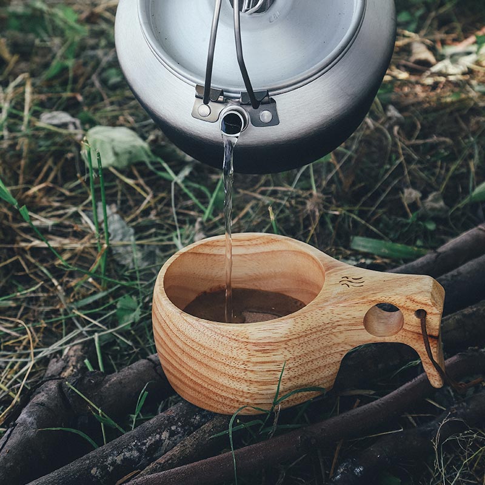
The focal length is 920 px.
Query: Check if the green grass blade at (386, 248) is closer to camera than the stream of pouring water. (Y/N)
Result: N
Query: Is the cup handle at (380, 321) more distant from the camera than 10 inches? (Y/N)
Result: Y
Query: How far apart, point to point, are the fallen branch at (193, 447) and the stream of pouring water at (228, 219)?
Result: 4.8 inches
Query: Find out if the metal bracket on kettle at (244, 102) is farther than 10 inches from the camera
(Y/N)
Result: Y
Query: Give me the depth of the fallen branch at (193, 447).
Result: 17.7 inches
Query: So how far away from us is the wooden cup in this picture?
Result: 17.1 inches
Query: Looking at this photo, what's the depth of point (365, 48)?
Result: 17.6 inches
